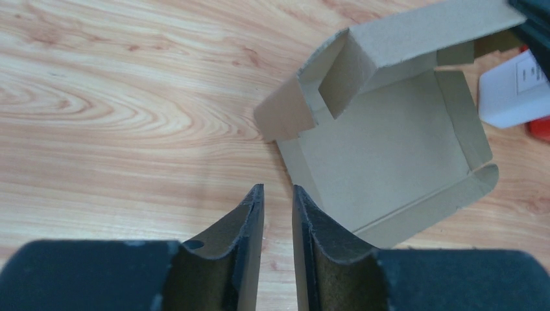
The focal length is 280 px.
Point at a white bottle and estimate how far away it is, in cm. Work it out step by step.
Location: (514, 85)
Endpoints: (503, 63), (521, 123)
Span in the image = √((521 − 503)² + (123 − 63)²) = 63 px
True span ≈ 8.0 cm
Distance = focal length × true span ÷ span in the image = 280 × 8.0 ÷ 63 = 35.6 cm
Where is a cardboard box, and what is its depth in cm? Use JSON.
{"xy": [369, 118], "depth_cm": 31.4}
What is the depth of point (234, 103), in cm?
27.8
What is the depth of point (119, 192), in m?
0.230
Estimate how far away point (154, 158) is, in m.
0.245
